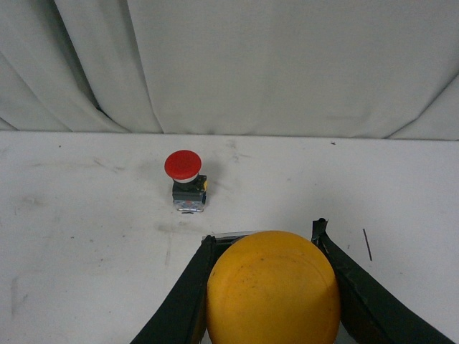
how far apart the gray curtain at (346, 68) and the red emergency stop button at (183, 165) About 0.204 meters.
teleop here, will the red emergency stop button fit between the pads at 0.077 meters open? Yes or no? Yes.
